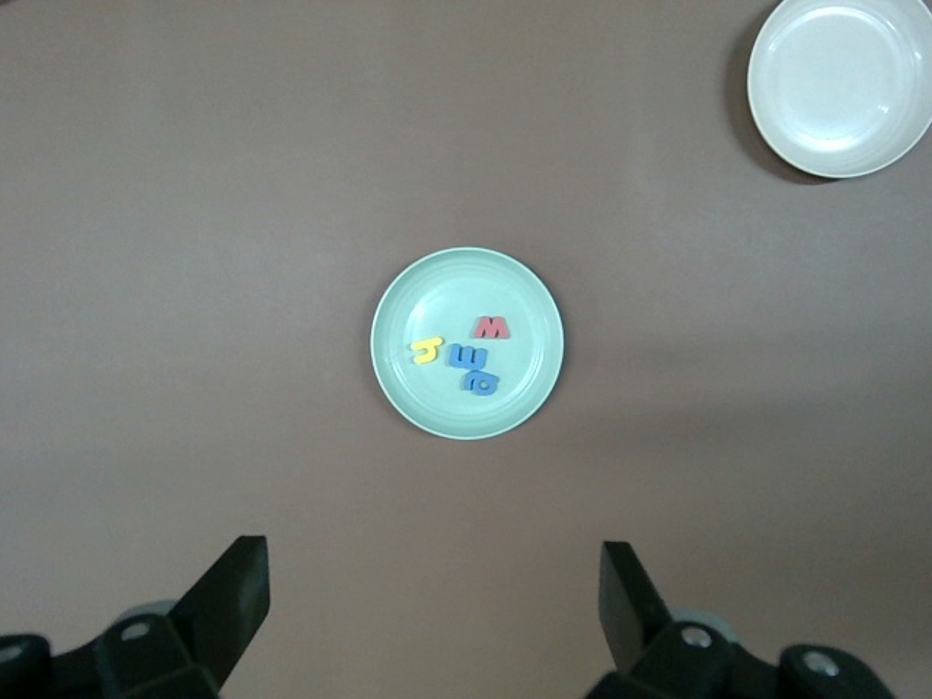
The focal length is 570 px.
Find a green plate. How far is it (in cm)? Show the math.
Pixel: (439, 401)
Edge pixels: (370, 343), (564, 343)
Span in the image = 564 - 370 = 194 px
Real span: about 20.1 cm
Depth = focal length * real span / span in the image = 570 * 20.1 / 194 = 59.1 cm
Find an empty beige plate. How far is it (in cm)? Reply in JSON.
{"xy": [840, 80], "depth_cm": 58.1}
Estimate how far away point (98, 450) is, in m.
0.62
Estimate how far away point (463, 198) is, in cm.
59.9
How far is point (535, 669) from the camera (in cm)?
64.5
